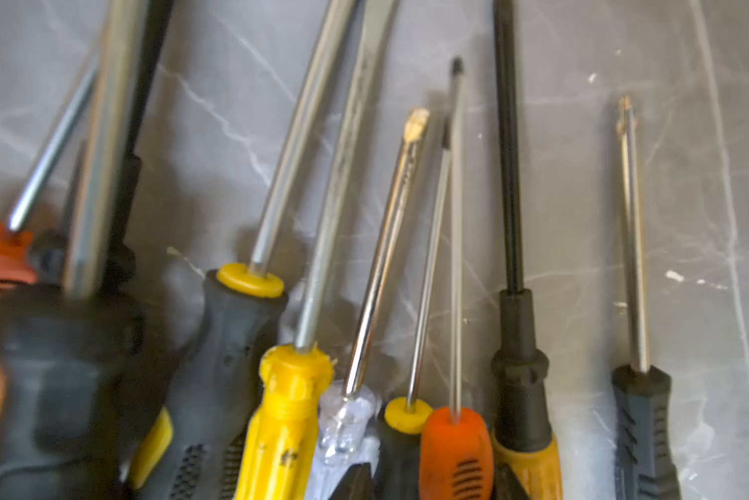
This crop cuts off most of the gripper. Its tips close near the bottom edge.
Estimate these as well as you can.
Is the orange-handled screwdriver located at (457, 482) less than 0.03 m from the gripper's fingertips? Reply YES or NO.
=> YES
